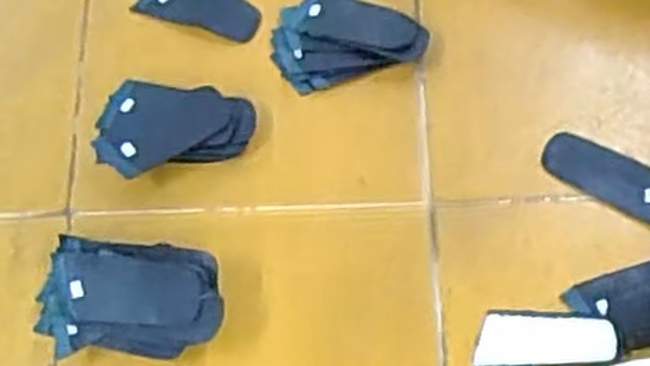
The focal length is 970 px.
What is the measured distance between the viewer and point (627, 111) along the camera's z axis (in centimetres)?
54.9

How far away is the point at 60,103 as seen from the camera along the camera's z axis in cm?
56.2

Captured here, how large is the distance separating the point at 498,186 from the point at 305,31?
0.472 ft

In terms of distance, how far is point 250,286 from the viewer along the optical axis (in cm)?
51.8

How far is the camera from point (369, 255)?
524 millimetres

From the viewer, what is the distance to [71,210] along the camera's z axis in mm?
534

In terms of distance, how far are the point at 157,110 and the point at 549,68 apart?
0.23 metres

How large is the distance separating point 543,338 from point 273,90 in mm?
207

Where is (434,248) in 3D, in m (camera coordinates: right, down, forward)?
(0.059, 0.036, 0.522)

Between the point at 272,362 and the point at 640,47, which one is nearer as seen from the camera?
the point at 272,362

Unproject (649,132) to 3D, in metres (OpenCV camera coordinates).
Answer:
(0.184, -0.029, 0.543)

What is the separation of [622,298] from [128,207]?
27.0 cm

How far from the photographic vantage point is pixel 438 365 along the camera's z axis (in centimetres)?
49.4

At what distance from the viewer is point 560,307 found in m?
0.50

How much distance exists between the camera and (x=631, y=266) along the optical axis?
508mm

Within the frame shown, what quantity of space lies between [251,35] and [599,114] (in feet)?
0.69

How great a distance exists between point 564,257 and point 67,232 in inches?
10.59

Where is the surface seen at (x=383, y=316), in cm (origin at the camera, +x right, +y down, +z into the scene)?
(3.1, 7.1, 50.9)

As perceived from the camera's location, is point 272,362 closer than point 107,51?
Yes

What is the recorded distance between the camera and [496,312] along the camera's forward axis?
0.50m
